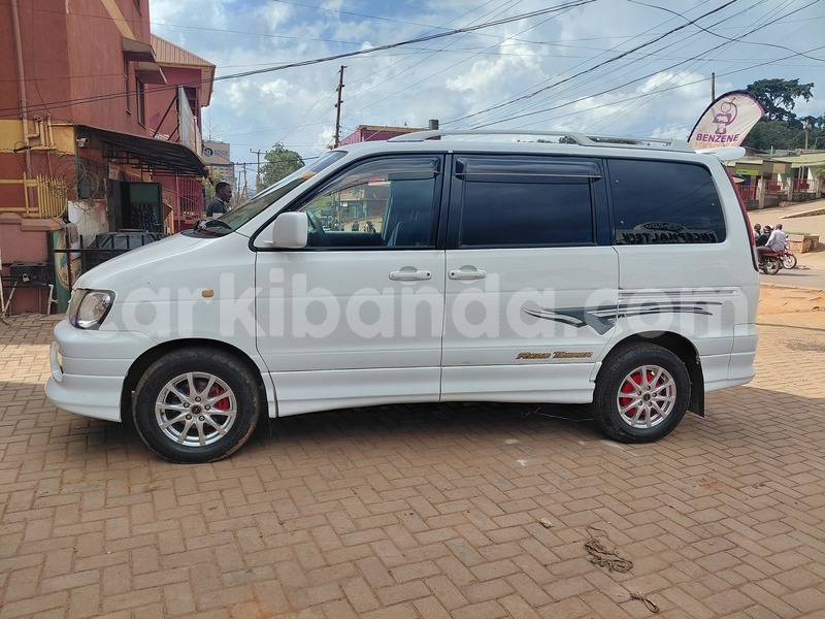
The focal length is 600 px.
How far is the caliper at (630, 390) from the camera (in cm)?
384.1
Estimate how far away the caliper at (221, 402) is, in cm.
336.5
